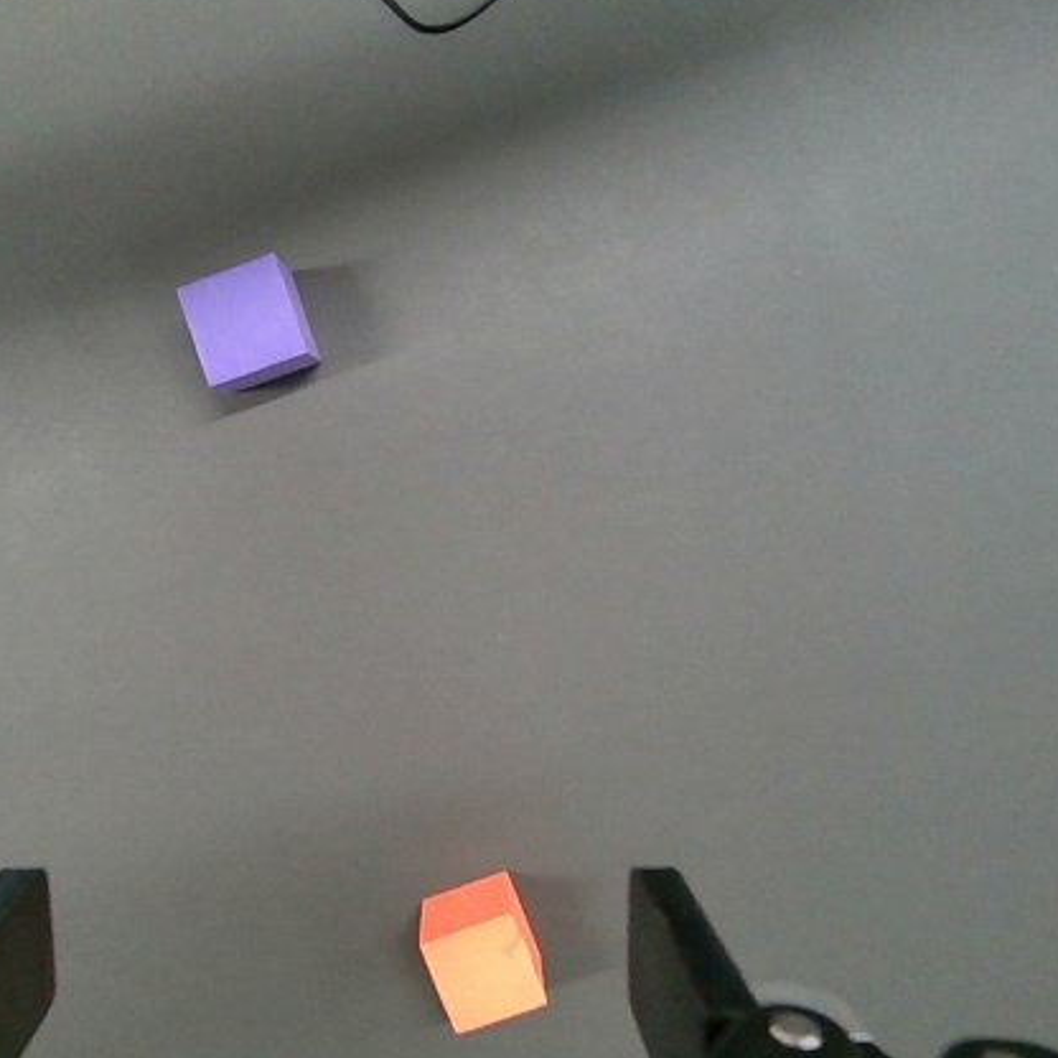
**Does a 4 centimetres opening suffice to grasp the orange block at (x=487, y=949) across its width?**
No

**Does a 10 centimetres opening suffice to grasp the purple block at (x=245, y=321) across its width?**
Yes

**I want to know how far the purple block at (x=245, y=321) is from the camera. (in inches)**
I'd estimate 22.4 inches.

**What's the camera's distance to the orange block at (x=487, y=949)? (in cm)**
It's 59.7 centimetres away.

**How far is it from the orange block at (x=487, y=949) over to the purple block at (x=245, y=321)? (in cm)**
The distance is about 40.2 centimetres.

